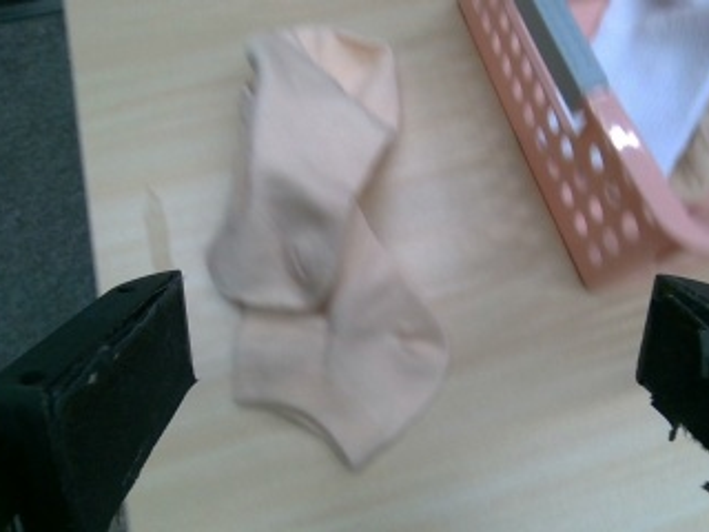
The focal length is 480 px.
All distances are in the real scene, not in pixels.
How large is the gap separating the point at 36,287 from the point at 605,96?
3.272 feet

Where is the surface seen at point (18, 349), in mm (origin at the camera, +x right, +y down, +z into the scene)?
(-590, 146, 860)

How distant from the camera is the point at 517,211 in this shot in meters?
0.240

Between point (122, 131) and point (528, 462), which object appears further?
point (122, 131)

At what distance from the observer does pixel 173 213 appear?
240 millimetres

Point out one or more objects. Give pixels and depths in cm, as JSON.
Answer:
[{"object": "peach sock", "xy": [315, 251], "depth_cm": 23.4}]

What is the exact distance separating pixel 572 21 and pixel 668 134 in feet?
0.322

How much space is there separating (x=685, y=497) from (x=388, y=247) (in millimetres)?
169

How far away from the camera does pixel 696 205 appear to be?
237 millimetres

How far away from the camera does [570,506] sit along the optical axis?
0.649 feet

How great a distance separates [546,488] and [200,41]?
0.289m

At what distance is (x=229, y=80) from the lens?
0.872ft

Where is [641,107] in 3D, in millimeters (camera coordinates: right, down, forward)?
(149, -82, 244)

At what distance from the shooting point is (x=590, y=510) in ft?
0.647

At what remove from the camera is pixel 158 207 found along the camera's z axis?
0.790 feet

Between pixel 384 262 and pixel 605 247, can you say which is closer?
pixel 605 247

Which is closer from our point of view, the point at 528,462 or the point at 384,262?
the point at 528,462

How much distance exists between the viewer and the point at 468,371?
0.707 ft
